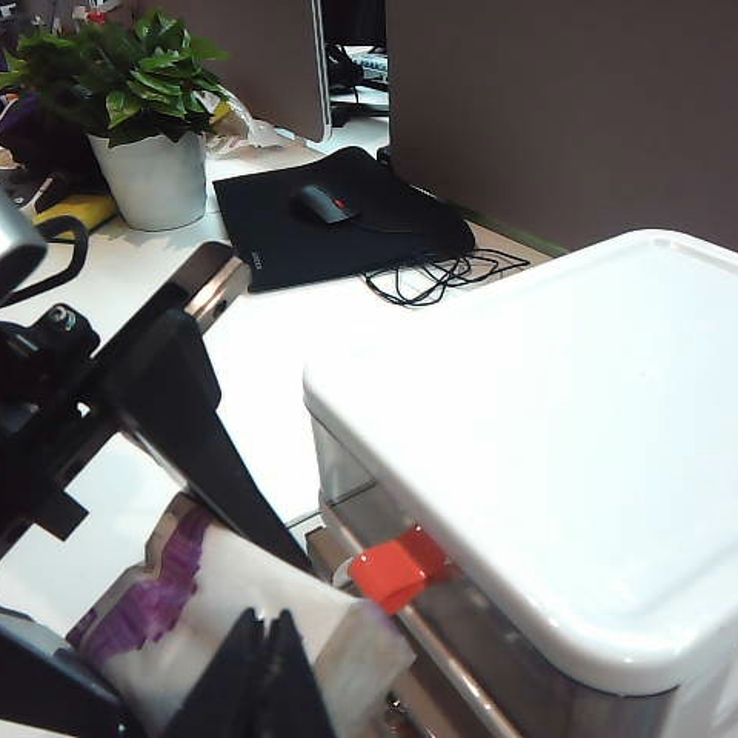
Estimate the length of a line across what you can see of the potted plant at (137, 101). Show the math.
Actual size ≈ 19.5 cm
Opposite edges: (92, 146), (202, 38)
Size in pixels = √((202 - 92)² + (146 - 38)²) = 154 px
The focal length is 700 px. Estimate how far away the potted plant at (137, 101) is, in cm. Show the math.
Distance from the camera = focal length · actual size / size in pixels = 700 · 19.5 / 154 = 88.6 cm
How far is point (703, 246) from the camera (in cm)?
26.1
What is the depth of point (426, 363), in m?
0.209
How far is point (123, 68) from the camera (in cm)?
83.2
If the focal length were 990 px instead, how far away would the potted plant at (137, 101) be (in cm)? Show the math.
Distance from the camera = focal length · actual size / size in pixels = 990 · 19.5 / 154 = 125.4 cm
